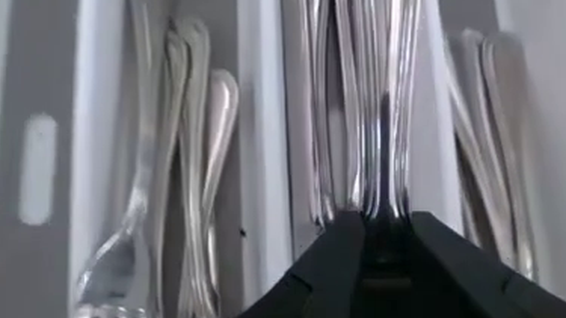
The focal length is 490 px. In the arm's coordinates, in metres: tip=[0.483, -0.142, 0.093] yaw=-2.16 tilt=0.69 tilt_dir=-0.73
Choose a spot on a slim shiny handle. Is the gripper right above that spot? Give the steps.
Slim shiny handle: at (390, 26)
Going straight down, the gripper lands at: (386, 238)
Offset right in the image ~ -0.002 m
Offset up in the image ~ 0.043 m
Image right, in the arm's axes = (cos(yaw), sin(yaw)) = (cos(-2.16), sin(-2.16)) = (-0.556, -0.831)
Image up, in the arm's axes = (-sin(yaw), cos(yaw)) = (0.831, -0.556)
Move = offset right * image right + offset up * image up = -0.002 * (-0.556, -0.831) + 0.043 * (0.831, -0.556) = (0.037, -0.022) m
Target = tip + move = (0.483, -0.142) + (0.037, -0.022) = (0.520, -0.164) m
Distance to move = sqrt(0.037**2 + (-0.022)**2) = 0.043 m
Lined up (within 0.02 m)? 0.043 >= 0.02, so no
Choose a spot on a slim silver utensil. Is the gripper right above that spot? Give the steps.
Slim silver utensil: at (118, 306)
Going straight down, the gripper lands at: (386, 238)
Offset right in the image ~ -0.076 m
Offset up in the image ~ -0.014 m
Image right, in the arm's axes = (cos(yaw), sin(yaw)) = (cos(-2.16), sin(-2.16)) = (-0.556, -0.831)
Image up, in the arm's axes = (-sin(yaw), cos(yaw)) = (0.831, -0.556)
Move = offset right * image right + offset up * image up = -0.076 * (-0.556, -0.831) + (-0.014) * (0.831, -0.556) = (0.031, 0.071) m
Target = tip + move = (0.483, -0.142) + (0.031, 0.071) = (0.514, -0.071) m
Distance to move = sqrt(0.031**2 + 0.071**2) = 0.077 m
Lined up (within 0.02 m)? 0.077 >= 0.02, so no
